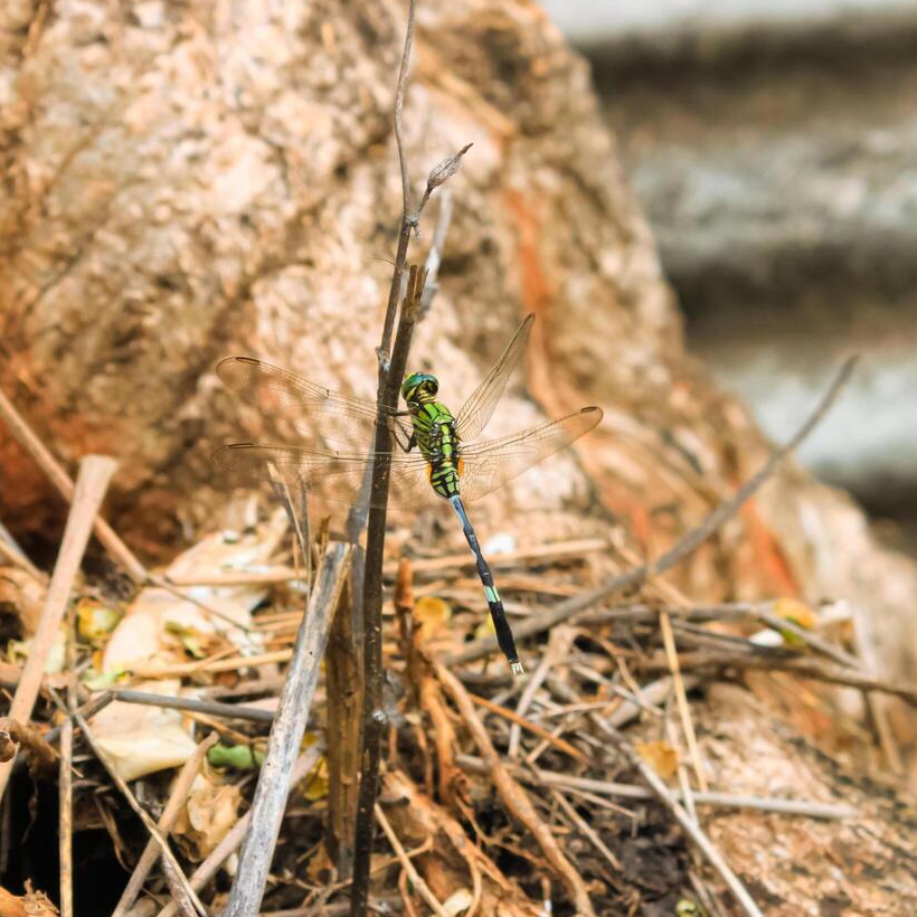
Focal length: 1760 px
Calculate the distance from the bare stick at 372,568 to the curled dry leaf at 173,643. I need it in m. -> 0.069 m.
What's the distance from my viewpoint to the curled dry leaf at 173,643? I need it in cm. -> 30.1 cm.
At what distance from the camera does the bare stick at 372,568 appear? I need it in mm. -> 244 mm.
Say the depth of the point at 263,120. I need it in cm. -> 35.2 cm.
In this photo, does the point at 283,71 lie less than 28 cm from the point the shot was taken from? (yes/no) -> No.
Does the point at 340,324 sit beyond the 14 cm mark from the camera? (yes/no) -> Yes.
